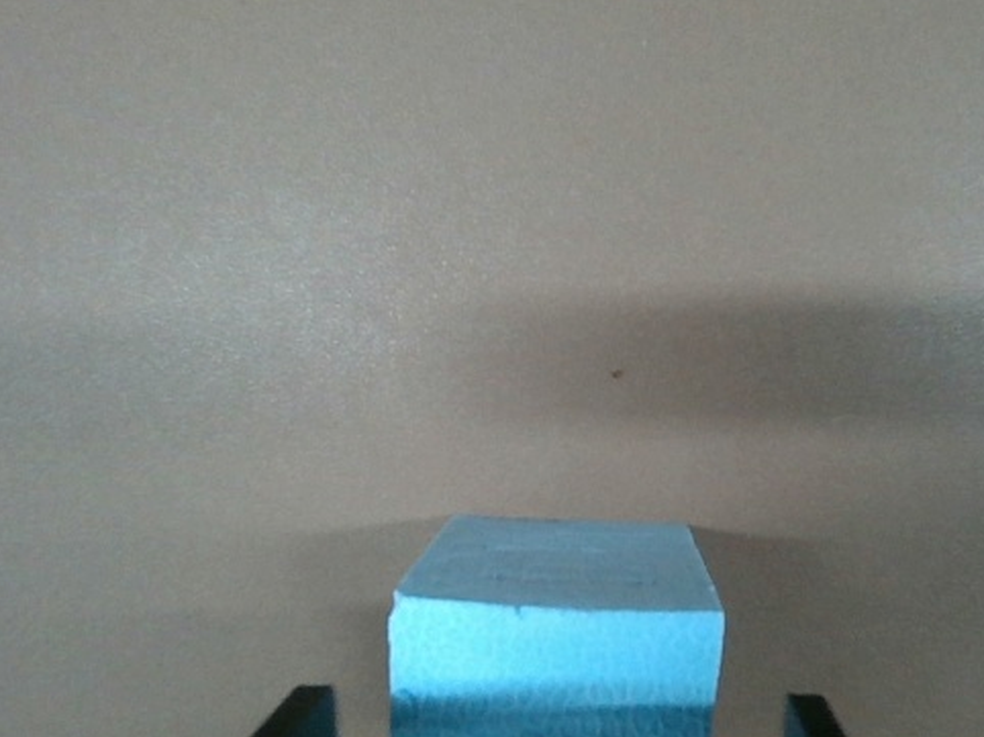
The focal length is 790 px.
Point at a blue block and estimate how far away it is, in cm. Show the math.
Location: (558, 731)
Edges: (391, 706), (714, 718)
Span in pixels = √((714 - 391)² + (718 - 706)²) = 323 px
Real span ≈ 5.6 cm
Depth = focal length × real span / span in pixels = 790 × 5.6 / 323 = 13.7 cm
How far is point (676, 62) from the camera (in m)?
0.183
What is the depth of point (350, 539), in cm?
19.5
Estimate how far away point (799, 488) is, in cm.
19.7
